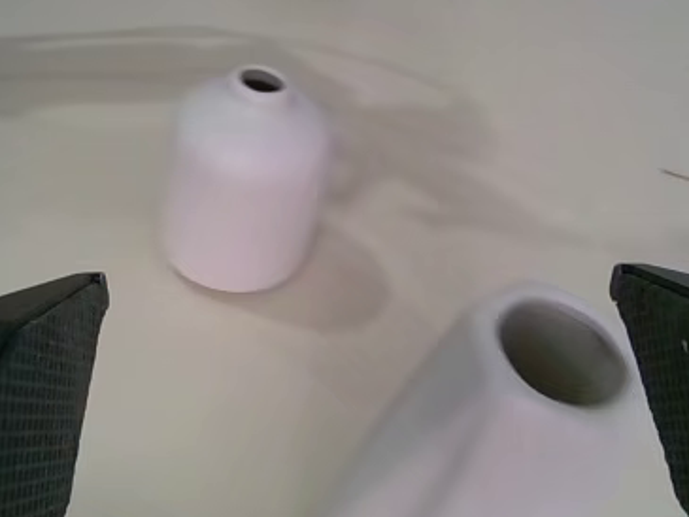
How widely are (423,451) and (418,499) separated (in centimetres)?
1.3

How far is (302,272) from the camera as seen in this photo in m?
0.360

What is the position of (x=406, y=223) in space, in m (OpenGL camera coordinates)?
(0.033, 0.019, -0.401)

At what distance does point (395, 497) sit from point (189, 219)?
0.164m

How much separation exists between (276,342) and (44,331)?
0.251 metres

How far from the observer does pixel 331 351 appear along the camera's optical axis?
1.087ft

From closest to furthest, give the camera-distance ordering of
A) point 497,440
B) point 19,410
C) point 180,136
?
point 19,410, point 497,440, point 180,136

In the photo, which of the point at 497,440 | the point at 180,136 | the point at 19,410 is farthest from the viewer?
the point at 180,136

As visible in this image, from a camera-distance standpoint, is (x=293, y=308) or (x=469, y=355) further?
(x=293, y=308)

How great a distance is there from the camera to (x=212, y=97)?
0.298 m

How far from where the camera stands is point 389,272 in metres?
0.374

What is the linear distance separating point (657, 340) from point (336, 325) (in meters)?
0.251

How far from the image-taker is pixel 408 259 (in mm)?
382

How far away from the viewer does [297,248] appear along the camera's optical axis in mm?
336

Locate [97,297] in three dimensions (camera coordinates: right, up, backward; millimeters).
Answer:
(-32, -5, -96)

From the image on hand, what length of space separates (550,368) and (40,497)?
13.4 centimetres

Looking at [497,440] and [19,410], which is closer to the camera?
[19,410]

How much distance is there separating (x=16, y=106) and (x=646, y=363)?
0.381 meters

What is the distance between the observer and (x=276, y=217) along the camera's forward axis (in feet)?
1.017

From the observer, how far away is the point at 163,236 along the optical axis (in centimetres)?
33.8

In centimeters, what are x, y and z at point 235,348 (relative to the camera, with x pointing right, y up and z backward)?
(-4.7, -3.8, -32.1)

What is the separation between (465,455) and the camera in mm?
169
